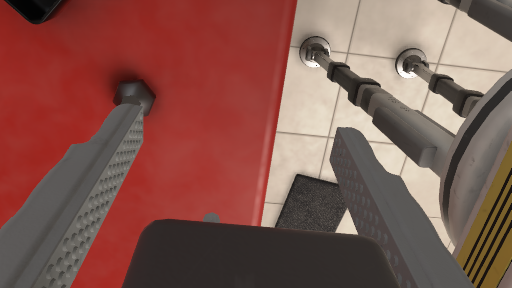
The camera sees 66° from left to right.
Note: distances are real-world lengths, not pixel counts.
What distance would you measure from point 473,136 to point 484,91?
109.8 cm

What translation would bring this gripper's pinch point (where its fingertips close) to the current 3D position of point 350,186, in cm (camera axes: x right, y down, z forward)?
(4.1, 1.9, -2.8)

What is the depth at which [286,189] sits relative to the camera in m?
1.479

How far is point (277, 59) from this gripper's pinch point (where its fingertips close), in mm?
237

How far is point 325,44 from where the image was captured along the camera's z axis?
121.2 cm

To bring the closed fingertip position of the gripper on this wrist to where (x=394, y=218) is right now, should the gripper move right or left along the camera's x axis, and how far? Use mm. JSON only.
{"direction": "right", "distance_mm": 46}

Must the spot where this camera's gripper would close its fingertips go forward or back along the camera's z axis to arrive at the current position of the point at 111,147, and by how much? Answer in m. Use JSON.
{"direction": "back", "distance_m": 0.041}

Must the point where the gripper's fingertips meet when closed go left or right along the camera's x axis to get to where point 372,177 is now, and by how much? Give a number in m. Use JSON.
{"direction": "right", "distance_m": 0.046}

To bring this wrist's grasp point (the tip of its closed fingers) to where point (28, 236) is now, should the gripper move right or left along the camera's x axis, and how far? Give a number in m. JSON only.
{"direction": "left", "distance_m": 0.043}

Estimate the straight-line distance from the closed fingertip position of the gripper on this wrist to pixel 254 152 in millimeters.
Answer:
268

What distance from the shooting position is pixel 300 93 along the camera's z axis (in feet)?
4.284

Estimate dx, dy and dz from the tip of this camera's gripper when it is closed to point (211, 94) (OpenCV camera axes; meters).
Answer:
(-0.039, -0.046, 0.236)

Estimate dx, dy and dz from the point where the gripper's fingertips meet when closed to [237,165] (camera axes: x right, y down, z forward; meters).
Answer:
(-0.014, 0.028, 0.275)

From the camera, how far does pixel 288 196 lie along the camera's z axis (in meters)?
1.473

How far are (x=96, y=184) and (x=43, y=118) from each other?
0.352m

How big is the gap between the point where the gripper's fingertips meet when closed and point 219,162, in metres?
0.276

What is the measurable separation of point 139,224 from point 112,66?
195 mm

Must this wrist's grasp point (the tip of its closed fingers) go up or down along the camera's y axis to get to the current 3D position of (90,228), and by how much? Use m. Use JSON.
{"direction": "down", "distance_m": 0.027}

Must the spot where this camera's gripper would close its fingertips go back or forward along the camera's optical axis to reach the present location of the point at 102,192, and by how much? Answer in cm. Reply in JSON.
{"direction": "back", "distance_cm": 5.3}

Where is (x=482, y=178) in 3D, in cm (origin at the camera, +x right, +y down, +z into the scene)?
(21.9, 3.3, 38.2)
